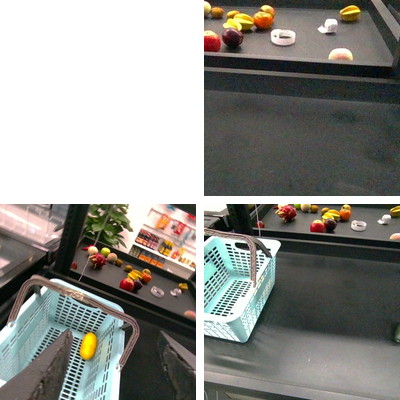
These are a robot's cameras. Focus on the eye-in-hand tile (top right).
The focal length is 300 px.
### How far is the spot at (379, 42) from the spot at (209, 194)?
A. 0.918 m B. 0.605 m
A.

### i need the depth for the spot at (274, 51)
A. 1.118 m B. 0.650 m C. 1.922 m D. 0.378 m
A.

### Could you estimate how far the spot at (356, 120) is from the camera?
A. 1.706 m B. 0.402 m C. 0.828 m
C.

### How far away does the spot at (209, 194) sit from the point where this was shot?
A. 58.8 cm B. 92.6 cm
A.

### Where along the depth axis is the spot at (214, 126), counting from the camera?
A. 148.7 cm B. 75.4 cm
B.

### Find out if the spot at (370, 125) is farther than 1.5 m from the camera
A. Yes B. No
B.

